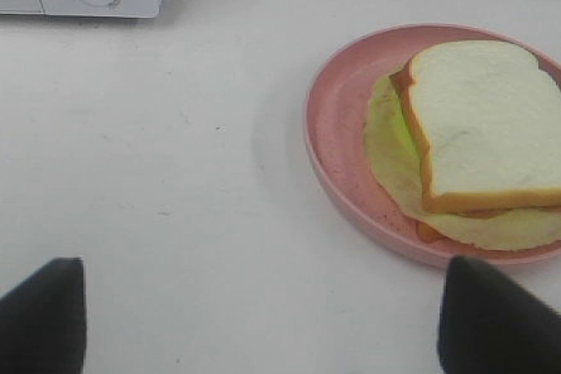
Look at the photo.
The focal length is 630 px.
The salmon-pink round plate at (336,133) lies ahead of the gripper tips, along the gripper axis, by 32.0cm.
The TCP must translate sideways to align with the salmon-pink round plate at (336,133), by 5.8cm to the right.
